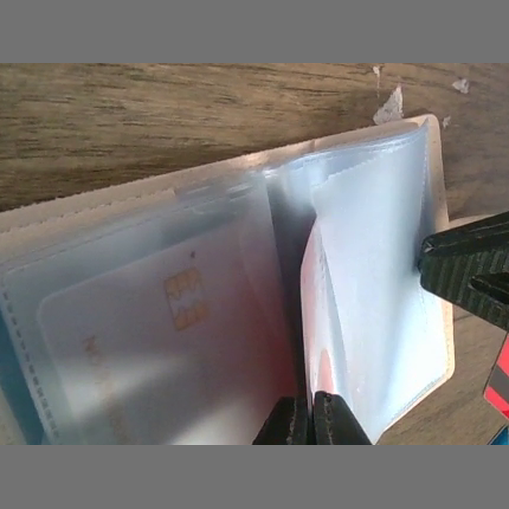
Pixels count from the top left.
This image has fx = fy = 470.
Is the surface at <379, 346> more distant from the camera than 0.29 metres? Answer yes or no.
no

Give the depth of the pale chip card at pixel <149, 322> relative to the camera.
0.103 metres

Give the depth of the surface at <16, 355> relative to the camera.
0.091 metres

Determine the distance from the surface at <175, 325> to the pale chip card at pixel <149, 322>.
0.006 metres

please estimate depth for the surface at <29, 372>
0.092 metres

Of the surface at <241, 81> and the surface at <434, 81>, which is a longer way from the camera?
the surface at <434, 81>

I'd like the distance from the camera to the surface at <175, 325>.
0.107 metres

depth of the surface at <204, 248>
0.108 metres

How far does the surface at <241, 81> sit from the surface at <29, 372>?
0.078 metres

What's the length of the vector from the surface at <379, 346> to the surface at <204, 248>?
0.075 metres

